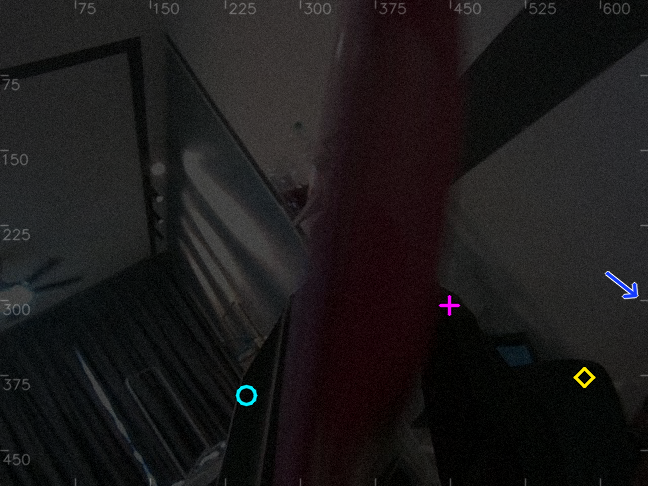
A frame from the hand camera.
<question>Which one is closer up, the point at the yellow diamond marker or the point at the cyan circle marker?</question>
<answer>the point at the cyan circle marker</answer>
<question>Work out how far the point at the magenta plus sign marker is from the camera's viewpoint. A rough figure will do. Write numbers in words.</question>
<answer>eighty-six millimetres</answer>
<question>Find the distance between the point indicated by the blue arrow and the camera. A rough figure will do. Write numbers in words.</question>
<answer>eight hundred ninety-seven millimetres</answer>
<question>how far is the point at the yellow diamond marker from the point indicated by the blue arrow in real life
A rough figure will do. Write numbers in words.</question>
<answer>two hundred thirty-one millimetres</answer>
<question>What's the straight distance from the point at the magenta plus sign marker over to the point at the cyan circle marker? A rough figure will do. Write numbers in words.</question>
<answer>forty-four millimetres</answer>
